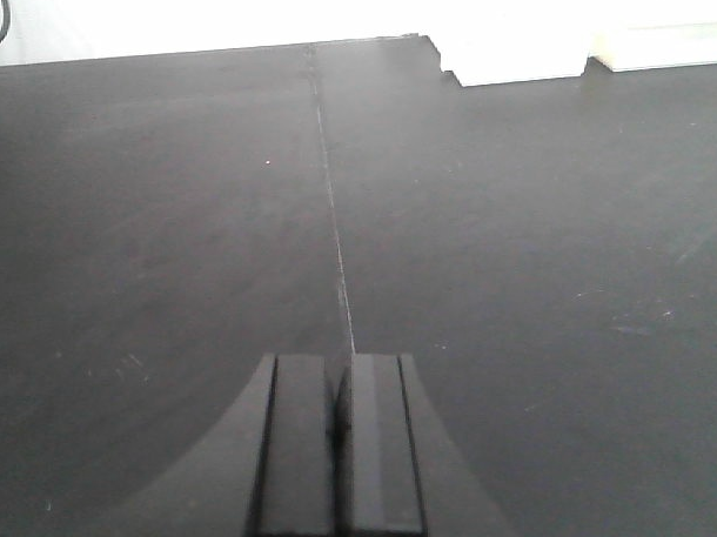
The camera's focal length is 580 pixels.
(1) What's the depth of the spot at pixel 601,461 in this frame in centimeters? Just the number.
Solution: 25.5
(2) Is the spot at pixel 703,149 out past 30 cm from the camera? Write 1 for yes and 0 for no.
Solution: 1
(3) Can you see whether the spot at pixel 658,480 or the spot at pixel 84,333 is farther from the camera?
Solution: spot at pixel 84,333
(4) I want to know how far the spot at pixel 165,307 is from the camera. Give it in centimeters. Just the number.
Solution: 34.6
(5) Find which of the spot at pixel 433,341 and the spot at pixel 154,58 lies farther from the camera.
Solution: spot at pixel 154,58
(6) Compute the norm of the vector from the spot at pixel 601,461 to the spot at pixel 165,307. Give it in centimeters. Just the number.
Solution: 24.4
